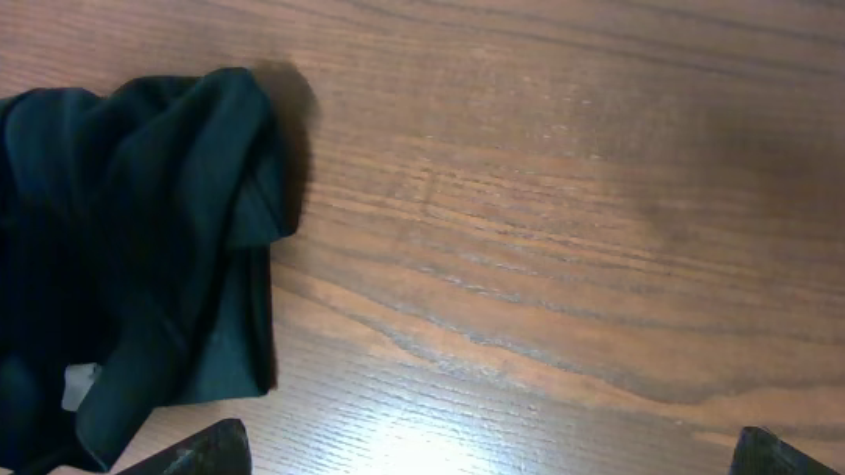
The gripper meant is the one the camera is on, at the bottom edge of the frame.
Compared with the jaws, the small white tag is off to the left.
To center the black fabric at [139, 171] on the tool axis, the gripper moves 8.1 inches left and 0.3 inches up.
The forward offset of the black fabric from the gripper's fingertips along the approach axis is 8.6 inches.
